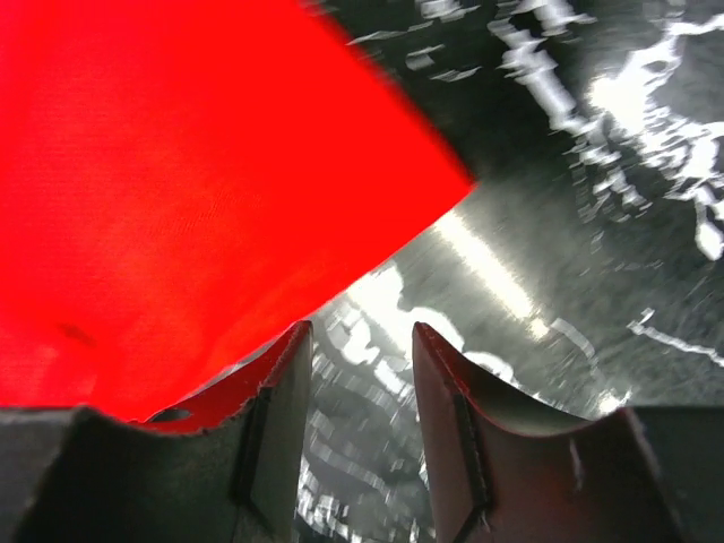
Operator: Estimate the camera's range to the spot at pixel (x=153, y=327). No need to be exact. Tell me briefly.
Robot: Around 32cm.
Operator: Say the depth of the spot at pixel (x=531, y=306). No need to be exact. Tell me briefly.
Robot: Maybe 21cm.
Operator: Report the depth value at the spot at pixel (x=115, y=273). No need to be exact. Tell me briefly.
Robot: Its depth is about 30cm.
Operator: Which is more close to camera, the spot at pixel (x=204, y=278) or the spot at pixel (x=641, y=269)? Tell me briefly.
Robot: The spot at pixel (x=641, y=269), by the look of it.
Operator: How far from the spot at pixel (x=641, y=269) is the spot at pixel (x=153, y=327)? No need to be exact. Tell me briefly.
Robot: It comes to 31cm.
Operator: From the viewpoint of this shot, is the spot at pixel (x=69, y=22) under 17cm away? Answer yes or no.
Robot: No.
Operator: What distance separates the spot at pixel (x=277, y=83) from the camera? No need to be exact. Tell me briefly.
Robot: About 20cm from the camera.
